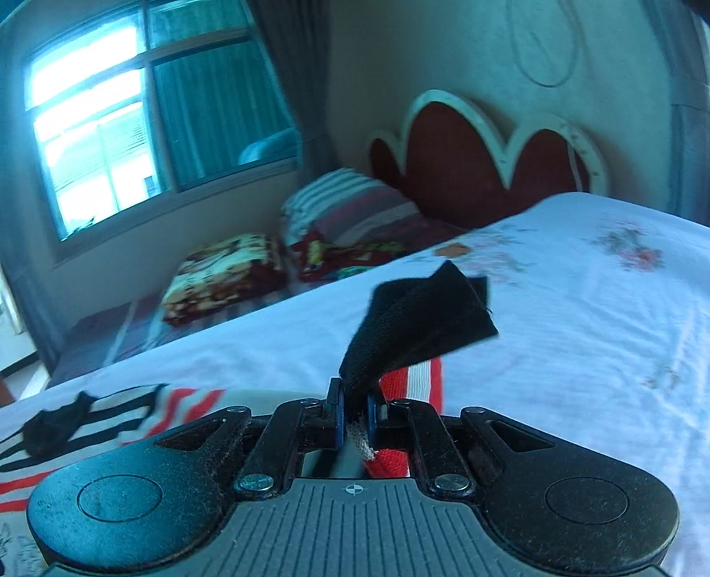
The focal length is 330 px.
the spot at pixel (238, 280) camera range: 116.2 cm
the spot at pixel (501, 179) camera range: 104.1 cm
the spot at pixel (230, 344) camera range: 40.1 cm
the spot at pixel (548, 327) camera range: 29.6 cm
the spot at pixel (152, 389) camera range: 32.0 cm
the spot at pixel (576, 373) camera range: 23.4 cm
